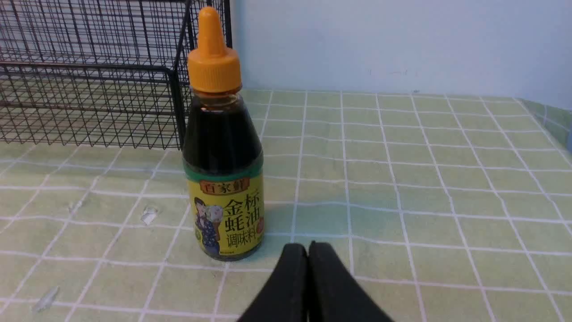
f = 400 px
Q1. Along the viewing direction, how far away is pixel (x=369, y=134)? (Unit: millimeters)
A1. Approximately 487 mm

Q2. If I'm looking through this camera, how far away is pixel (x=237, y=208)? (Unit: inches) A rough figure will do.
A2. Approximately 11 in

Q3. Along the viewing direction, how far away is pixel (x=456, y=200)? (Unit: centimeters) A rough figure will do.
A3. Approximately 39 cm

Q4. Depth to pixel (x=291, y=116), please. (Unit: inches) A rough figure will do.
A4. Approximately 20 in

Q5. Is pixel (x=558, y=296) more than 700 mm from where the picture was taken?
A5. No

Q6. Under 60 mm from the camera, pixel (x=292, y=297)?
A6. No

